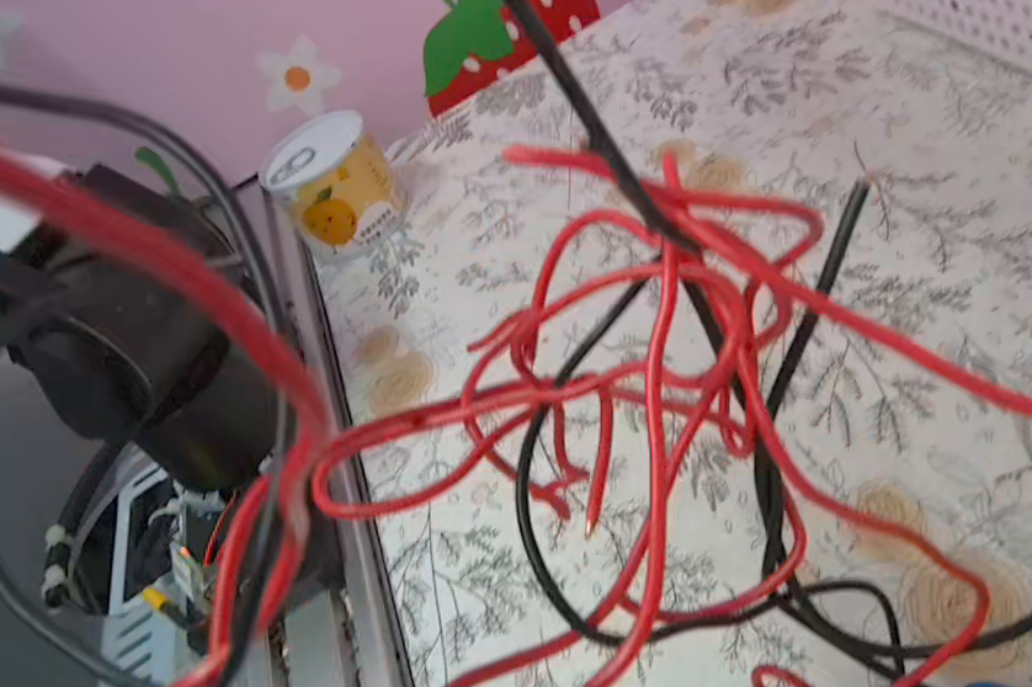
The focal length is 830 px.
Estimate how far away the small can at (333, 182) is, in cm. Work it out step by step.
True size ≈ 6.7 cm
Endpoints: (290, 212), (381, 150)
Size in the image = sqrt((381 - 290)^2 + (212 - 150)^2) = 110 px
Depth = focal length * true size / size in the image = 830 * 6.7 / 110 = 50.6 cm
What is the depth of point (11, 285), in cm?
31.6
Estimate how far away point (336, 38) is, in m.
0.65
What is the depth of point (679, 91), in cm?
54.3
